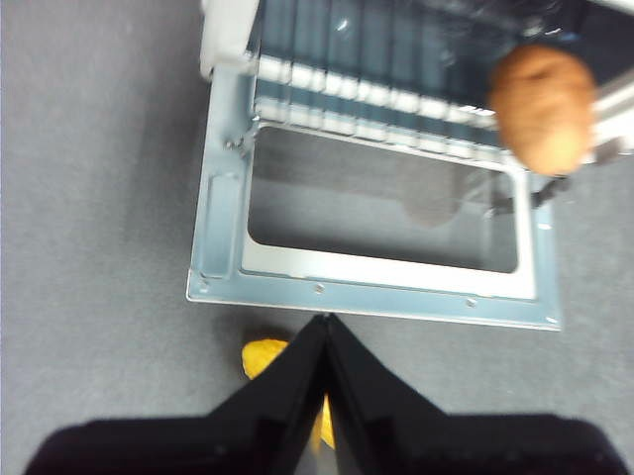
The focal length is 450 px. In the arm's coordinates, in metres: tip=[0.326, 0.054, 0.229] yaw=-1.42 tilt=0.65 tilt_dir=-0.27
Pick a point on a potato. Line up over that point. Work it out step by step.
Potato: at (544, 110)
Where the gripper would land: (235, 344)
Offset right in the picture ≈ 0.169 m
Offset up in the picture ≈ 0.142 m
Picture right, in the arm's axes = (cos(yaw), sin(yaw)) = (cos(-1.42), sin(-1.42)) = (0.150, -0.989)
Picture up, in the arm's axes = (-sin(yaw), cos(yaw)) = (0.989, 0.150)
Move = offset right × picture right + offset up × picture up = 0.169 × (0.150, -0.989) + 0.142 × (0.989, 0.150) = (0.166, -0.146) m
Target = tip + move = (0.326, 0.054) + (0.166, -0.146) = (0.492, -0.092) m
Distance to move = √(0.166² + (-0.146)²) = 0.221 m
Lined up before the move (within 0.02 m)? 0.221 ≥ 0.02, so no
